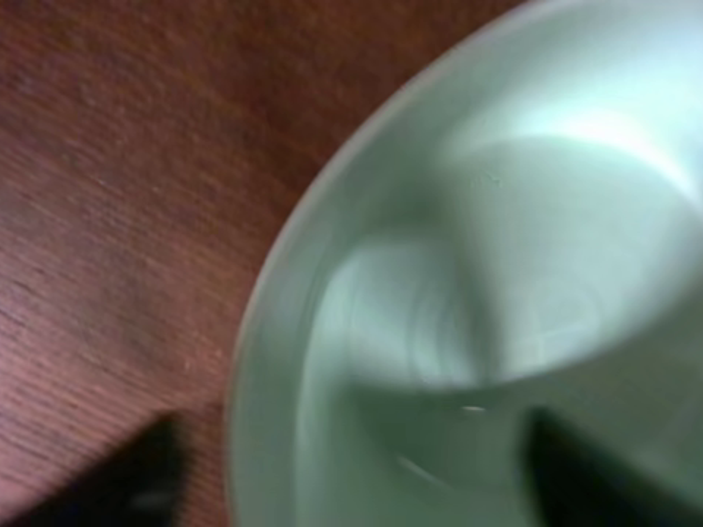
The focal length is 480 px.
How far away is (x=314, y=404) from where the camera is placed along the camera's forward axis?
101mm

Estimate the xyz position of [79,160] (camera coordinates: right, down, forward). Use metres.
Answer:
(-0.055, -0.021, 0.097)

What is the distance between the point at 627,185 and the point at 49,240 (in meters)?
0.12

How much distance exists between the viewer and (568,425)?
0.350 ft

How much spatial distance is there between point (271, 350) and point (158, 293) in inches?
1.09

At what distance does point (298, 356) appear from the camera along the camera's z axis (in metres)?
0.10

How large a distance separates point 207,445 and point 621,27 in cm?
12.4

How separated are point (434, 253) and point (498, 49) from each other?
4.2 centimetres

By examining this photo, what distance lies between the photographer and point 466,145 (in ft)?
0.30

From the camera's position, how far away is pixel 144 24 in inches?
3.65

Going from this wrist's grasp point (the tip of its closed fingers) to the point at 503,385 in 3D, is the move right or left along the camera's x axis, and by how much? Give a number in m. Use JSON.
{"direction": "right", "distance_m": 0.032}

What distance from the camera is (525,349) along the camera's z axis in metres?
0.10

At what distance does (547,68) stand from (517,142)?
0.048ft

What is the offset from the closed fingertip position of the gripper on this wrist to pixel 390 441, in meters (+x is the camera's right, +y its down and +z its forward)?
(0.008, 0.005, 0.009)

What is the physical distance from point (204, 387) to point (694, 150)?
11.6cm

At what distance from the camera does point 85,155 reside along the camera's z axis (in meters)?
0.10

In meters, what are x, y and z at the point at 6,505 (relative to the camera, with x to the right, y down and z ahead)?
(-0.081, 0.057, 0.112)

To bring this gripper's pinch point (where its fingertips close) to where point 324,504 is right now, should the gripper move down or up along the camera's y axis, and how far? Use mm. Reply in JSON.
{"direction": "down", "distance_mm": 19}

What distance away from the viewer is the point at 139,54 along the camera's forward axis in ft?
0.31

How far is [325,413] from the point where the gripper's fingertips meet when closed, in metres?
0.009

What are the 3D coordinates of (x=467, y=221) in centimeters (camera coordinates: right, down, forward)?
(2.3, -0.8, 9.5)

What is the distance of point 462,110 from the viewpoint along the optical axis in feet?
0.30
